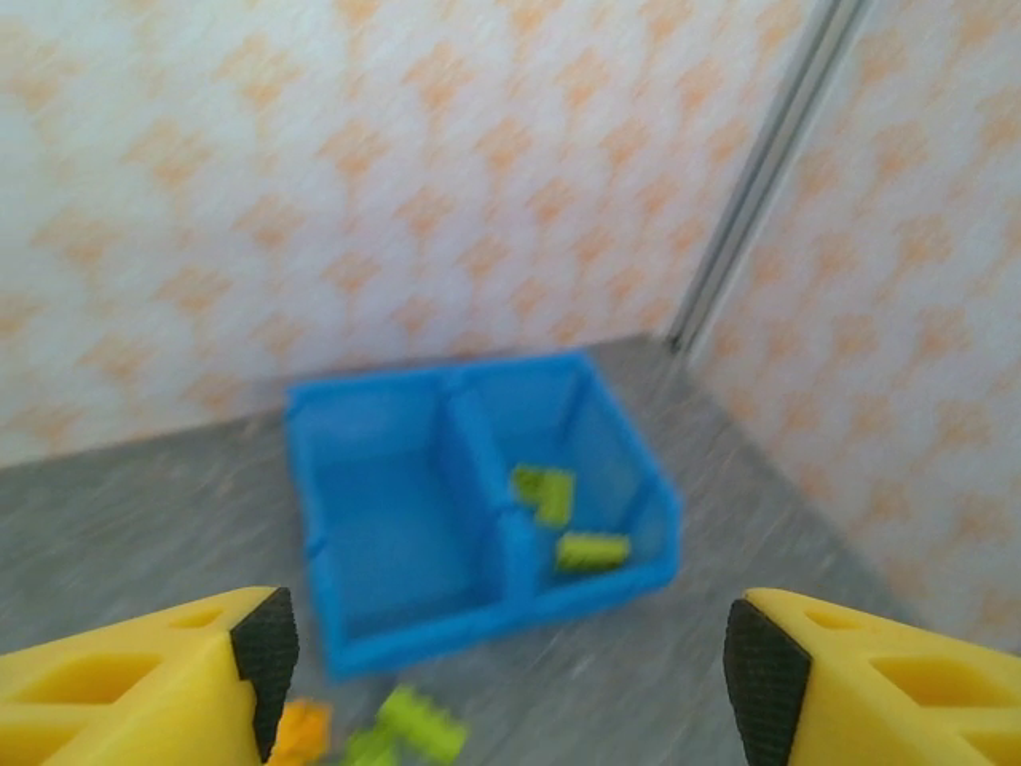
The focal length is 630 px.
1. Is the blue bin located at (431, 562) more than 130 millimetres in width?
Yes
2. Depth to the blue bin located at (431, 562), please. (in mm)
About 577 millimetres
